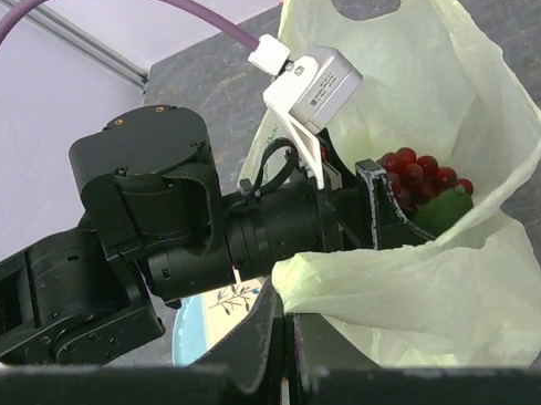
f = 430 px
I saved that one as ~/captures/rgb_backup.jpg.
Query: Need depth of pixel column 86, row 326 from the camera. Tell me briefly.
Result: The camera is 232 mm from pixel column 86, row 326.
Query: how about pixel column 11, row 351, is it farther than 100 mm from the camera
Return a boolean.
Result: True
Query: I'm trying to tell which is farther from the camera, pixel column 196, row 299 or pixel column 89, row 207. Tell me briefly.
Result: I'd go with pixel column 196, row 299.
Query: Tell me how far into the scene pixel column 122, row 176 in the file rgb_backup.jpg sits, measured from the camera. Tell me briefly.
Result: Depth: 209 mm.
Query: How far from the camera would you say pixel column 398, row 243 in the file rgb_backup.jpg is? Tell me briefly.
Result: 259 mm, roughly.
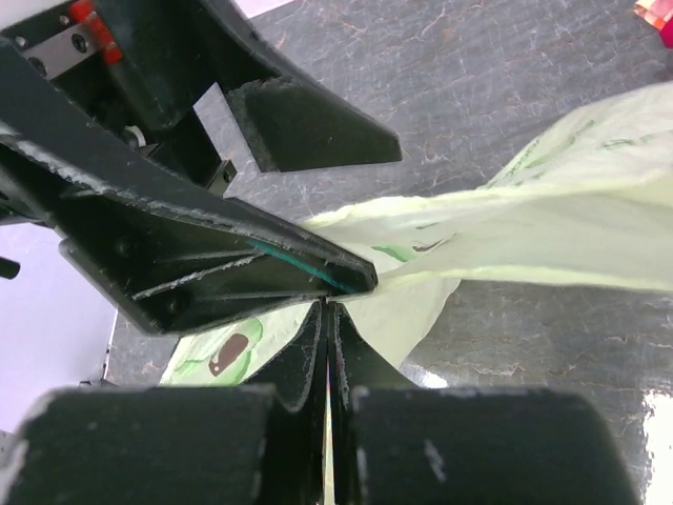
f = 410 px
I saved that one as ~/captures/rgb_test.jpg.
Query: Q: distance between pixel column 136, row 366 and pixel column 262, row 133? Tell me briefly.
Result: I get 688 mm.
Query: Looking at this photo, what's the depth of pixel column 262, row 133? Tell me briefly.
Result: Maybe 200 mm.
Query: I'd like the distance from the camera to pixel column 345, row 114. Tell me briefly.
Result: 182 mm or so.
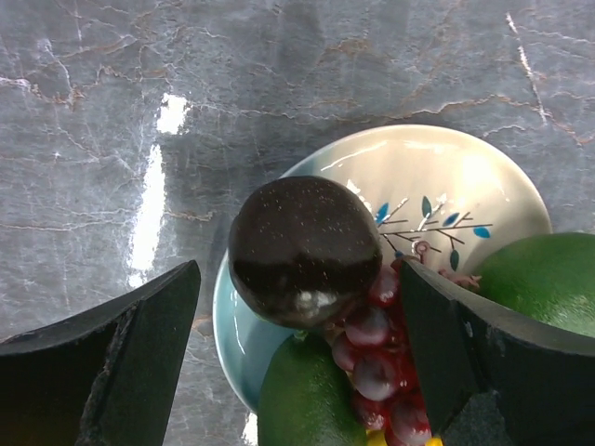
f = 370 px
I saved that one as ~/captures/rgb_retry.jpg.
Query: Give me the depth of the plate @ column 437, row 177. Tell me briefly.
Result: Looks like 198 mm.
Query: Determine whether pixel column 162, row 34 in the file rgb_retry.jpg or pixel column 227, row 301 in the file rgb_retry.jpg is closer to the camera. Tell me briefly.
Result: Pixel column 162, row 34 in the file rgb_retry.jpg is closer to the camera.
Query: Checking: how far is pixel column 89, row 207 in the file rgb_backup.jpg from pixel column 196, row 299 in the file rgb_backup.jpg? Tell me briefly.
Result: They're about 433 mm apart.
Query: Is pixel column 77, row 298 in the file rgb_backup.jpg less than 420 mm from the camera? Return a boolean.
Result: True
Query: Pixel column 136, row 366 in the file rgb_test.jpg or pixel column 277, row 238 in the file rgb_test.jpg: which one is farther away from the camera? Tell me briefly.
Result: Pixel column 136, row 366 in the file rgb_test.jpg is farther.
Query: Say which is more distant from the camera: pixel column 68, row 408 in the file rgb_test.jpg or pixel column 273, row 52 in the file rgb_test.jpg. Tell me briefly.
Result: Pixel column 273, row 52 in the file rgb_test.jpg lies farther out.
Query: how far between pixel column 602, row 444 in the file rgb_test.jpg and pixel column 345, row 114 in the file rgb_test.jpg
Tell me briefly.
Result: Approximately 170 mm.
